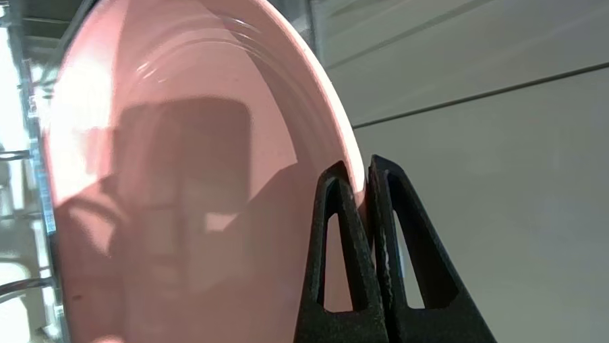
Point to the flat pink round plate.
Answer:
(182, 209)

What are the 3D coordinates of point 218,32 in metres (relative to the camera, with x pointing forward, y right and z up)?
(0.174, -0.032, 0.053)

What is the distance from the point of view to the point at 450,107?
1.263 ft

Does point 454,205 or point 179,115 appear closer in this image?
point 179,115

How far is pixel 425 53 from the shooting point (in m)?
0.399

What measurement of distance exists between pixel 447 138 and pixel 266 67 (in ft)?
0.864

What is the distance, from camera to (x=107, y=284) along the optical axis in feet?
0.685

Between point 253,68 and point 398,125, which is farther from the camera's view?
point 398,125

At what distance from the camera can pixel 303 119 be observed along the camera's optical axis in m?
0.154

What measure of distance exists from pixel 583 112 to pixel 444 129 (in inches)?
4.56

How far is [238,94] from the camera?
176 mm

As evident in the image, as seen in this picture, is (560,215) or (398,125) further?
(398,125)

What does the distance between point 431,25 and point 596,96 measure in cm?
15.2

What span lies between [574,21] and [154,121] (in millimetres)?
285

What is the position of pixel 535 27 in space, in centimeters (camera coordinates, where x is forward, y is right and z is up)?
(32.2, 17.2, 10.7)

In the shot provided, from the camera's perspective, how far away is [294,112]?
0.517ft

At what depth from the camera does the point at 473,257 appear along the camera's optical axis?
14.48 inches

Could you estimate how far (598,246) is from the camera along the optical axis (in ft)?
0.950
